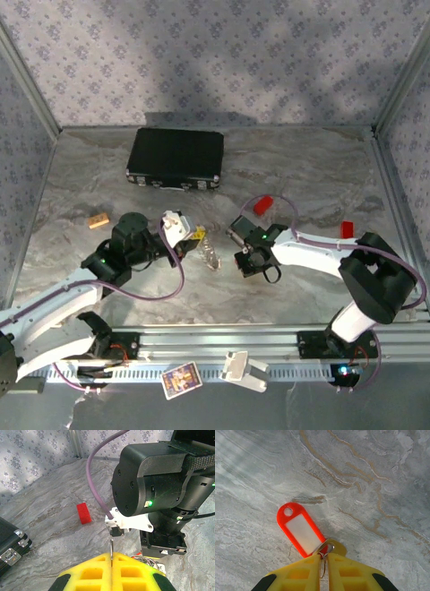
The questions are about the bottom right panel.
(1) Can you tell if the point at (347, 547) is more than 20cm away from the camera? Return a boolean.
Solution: false
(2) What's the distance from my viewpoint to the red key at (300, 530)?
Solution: approx. 9.7cm
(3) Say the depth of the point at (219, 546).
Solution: approx. 10.3cm
